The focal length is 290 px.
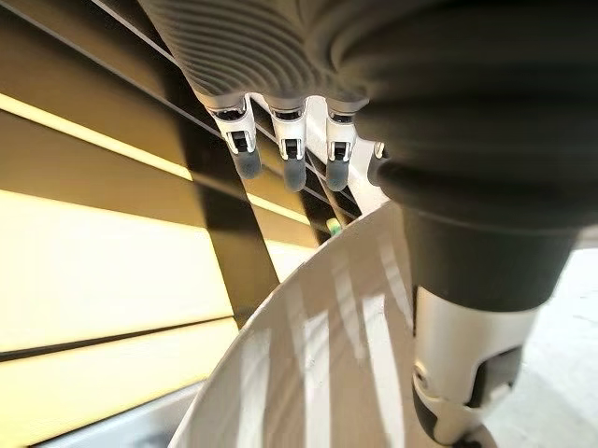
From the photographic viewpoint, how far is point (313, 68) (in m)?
0.075

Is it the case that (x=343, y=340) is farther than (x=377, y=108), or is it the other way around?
(x=343, y=340)

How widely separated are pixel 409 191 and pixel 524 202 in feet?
0.065

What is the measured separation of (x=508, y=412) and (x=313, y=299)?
8.8cm

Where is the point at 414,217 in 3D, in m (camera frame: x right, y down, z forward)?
(0.024, -0.005, 0.065)

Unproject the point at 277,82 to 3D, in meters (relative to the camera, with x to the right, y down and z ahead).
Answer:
(-0.008, -0.047, 0.087)

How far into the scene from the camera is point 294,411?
0.121 meters

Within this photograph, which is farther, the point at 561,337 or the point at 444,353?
the point at 561,337

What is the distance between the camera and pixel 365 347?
134 mm

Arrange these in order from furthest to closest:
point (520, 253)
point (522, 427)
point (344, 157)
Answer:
point (344, 157), point (522, 427), point (520, 253)

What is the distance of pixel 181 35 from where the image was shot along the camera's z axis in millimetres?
75

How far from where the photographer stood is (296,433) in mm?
118

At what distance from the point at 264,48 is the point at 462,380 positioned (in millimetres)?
97

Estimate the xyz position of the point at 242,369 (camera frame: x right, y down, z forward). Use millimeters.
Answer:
(-25, 50, 114)

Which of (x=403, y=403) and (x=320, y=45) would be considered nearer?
(x=320, y=45)

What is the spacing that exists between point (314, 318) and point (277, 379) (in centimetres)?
3.0

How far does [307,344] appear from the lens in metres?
0.131

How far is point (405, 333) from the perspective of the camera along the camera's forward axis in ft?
0.434

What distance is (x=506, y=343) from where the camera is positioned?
6.8 centimetres

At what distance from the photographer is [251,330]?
120 mm

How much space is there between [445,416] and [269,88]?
0.111 m

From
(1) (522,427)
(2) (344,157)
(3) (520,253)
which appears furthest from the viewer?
(2) (344,157)

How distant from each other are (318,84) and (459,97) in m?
0.047
